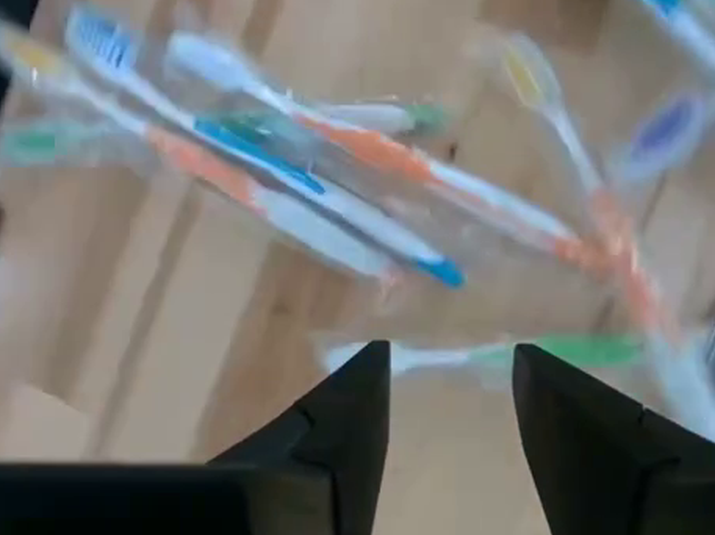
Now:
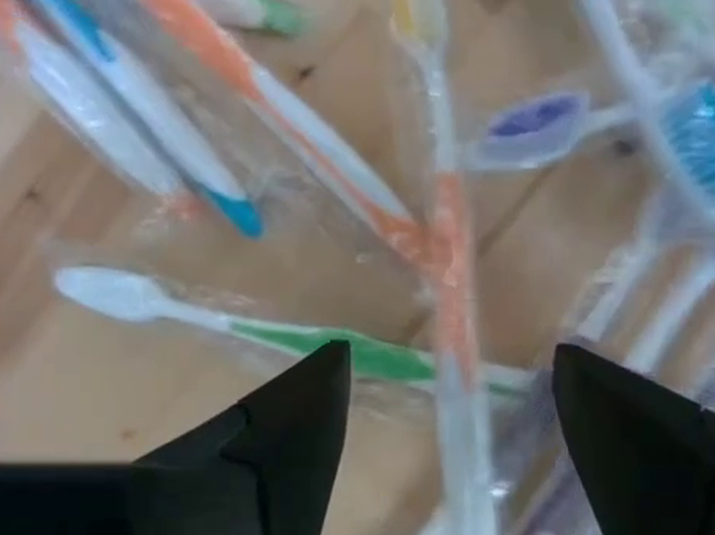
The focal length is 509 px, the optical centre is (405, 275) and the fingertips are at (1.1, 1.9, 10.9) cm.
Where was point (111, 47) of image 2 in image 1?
[320, 183]
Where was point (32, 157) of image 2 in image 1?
[271, 279]
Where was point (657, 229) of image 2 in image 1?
out of view
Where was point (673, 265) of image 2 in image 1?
out of view
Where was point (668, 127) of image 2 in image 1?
out of view
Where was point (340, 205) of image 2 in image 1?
[517, 240]
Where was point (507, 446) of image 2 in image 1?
out of view
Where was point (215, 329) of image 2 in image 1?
[457, 363]
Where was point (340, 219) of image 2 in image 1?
[522, 251]
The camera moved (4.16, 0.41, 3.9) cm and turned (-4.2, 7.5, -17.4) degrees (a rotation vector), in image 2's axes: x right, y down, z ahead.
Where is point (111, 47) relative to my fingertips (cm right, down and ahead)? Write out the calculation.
In image 1: (320, 183)
Lens distortion: small
Corrected for the turn = (320, 183) rotated by (4.2, -7.5, 17.4) degrees = (288, 109)
Shift in x = 288 − 111 = 177 px
Pixels from centre = 288 − 405 = -117 px
Depth = (focal length × move right − pixels from centre × move ahead) ÷ shift = (509 × 4.16 − (-117) × 3.9) ÷ 177 = (2117.44 − (-456.3)) ÷ 177 = 2573.74 ÷ 177 = 14.5 cm
Right of the camera = (x − centre x) × depth ÷ focal length = (111 − 405) × 14.5 ÷ 509 = -8.4 cm
Down from the camera = (y − centre y) × depth ÷ focal length = (47 − 275) × 14.5 ÷ 509 = -6.5 cm
Offset = (right, down, depth) − fingertips = (-8.4, -6.5, 14.5) − (1.1, 1.9, 10.9) = (-9.5, -8.4, 3.6) cm
Between the fingers? no
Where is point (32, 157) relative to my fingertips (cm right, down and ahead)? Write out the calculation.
In image 1: (271, 279)
Lens distortion: small
Corrected for the turn = (271, 279) rotated by (4.2, -7.5, 17.4) degrees = (208, 189)
Shift in x = 208 − 32 = 176 px
Pixels from centre = 208 − 405 = -197 px
Depth = (focal length × move right − pixels from centre × move ahead) ÷ shift = (509 × 4.16 − (-197) × 3.9) ÷ 176 = (2117.44 − (-768.3)) ÷ 176 = 2885.74 ÷ 176 = 16.4 cm
Right of the camera ≈ -12.2 cm
Down from the camera ≈ -3.9 cm
Offset = (right, down, depth) − fingertips = (-12.2, -3.9, 16.4) − (1.1, 1.9, 10.9) = (-13.3, -5.8, 5.5) cm
Between the fingers? no
